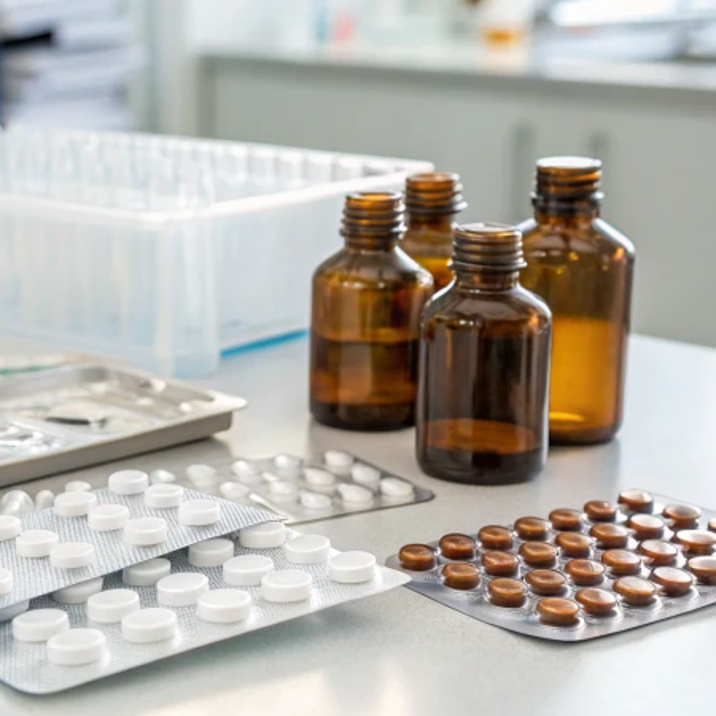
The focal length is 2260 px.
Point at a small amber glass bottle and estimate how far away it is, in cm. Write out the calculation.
Location: (581, 298)
Edge pixels: (565, 158), (594, 441)
Apparent span = √((594 − 565)² + (441 − 158)²) = 284 px
Actual span ≈ 8.9 cm
Distance from the camera = focal length × actual span ÷ apparent span = 2260 × 8.9 ÷ 284 = 70.8 cm
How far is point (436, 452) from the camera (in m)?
0.674
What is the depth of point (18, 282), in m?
0.831
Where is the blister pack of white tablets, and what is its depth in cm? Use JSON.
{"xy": [166, 608], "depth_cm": 56.7}
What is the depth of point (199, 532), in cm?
59.6
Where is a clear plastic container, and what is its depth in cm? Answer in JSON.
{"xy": [132, 241], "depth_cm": 78.4}
